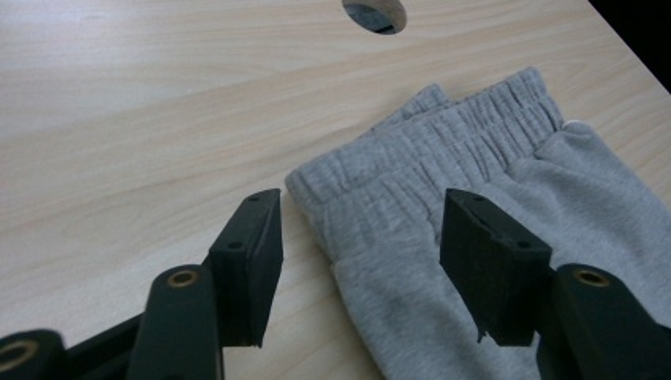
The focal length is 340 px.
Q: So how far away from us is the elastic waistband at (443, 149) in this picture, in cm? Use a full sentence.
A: The distance between the lens and the elastic waistband at (443, 149) is 17 cm.
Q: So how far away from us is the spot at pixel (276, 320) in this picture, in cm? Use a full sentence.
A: The distance between the lens and the spot at pixel (276, 320) is 15 cm.
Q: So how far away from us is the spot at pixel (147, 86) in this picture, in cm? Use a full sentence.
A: The distance between the lens and the spot at pixel (147, 86) is 17 cm.
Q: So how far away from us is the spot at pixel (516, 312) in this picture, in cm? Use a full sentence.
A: The distance between the lens and the spot at pixel (516, 312) is 7 cm.
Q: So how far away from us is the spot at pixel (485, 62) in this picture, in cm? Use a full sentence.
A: The distance between the lens and the spot at pixel (485, 62) is 26 cm.
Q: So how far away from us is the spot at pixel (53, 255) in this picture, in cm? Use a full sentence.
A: The distance between the lens and the spot at pixel (53, 255) is 13 cm.
